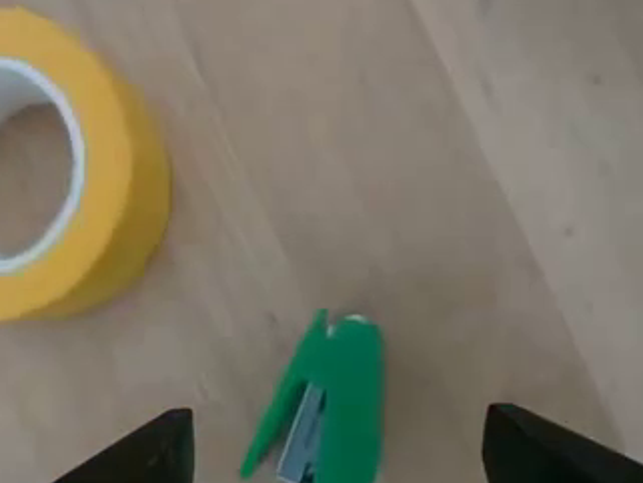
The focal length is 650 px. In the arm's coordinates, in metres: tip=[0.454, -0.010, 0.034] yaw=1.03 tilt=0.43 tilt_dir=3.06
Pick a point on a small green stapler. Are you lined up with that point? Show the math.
Small green stapler: pixel (321, 415)
Spot straight below the gripper: (348, 419)
Error right in the picture ≈ -0.005 m
Error up in the picture ≈ 0.001 m
Picture right, in the arm's axes = (cos(yaw), sin(yaw)) = (cos(1.03), sin(1.03)) = (0.515, 0.857)
Picture up, in the arm's axes = (-sin(yaw), cos(yaw)) = (-0.857, 0.515)
Move = error right × picture right + error up × picture up = -0.005 × (0.515, 0.857) + 0.001 × (-0.857, 0.515) = (-0.003, -0.004) m
Target = tip + move = (0.454, -0.010) + (-0.003, -0.004) = (0.451, -0.014) m
Distance to move = √((-0.003)² + (-0.004)²) = 0.005 m
Lined up (within 0.02 m)? 0.005 < 0.02, so yes
